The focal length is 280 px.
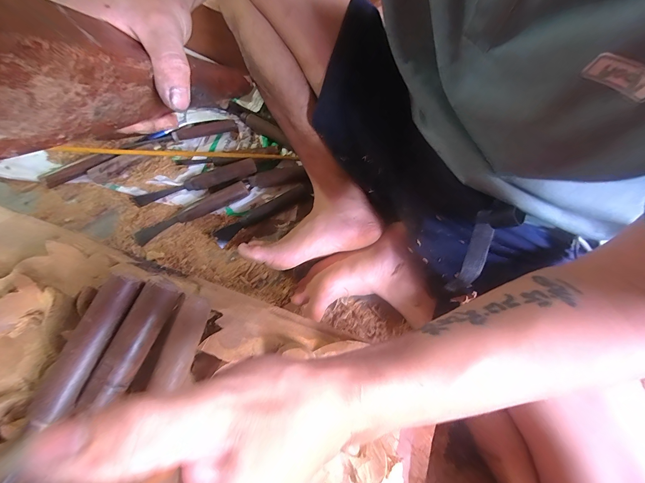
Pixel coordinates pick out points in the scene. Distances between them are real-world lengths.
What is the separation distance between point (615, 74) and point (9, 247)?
21.01 inches

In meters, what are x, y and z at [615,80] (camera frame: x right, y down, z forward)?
(0.156, -0.086, 0.150)

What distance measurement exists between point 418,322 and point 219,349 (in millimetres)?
286

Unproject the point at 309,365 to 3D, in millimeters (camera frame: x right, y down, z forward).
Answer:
(-7, 64, 146)

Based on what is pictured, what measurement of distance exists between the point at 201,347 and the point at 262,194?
32.7 centimetres

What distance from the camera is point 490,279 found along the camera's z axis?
336 mm

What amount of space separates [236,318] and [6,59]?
0.226 m

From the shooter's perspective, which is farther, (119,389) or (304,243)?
(304,243)

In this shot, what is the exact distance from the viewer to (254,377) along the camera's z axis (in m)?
0.125

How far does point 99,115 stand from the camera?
0.550 feet

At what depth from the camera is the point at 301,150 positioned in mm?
430

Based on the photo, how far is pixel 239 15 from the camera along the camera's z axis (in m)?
0.373

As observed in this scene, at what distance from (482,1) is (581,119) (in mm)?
99

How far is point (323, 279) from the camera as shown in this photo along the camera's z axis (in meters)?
0.402

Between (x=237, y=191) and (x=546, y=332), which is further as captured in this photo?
(x=237, y=191)

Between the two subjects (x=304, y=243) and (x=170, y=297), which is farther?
(x=304, y=243)

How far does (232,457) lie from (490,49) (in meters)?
0.285

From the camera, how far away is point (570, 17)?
0.155 m

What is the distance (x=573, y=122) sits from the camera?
0.176 metres

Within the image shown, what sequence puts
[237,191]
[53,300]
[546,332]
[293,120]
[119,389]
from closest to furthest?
[546,332] → [119,389] → [53,300] → [293,120] → [237,191]

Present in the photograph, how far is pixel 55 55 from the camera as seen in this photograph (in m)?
0.119

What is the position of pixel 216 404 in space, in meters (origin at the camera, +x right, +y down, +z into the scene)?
(-0.041, 0.063, 0.109)

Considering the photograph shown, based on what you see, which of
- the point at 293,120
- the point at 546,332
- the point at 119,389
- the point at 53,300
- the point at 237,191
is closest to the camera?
the point at 546,332
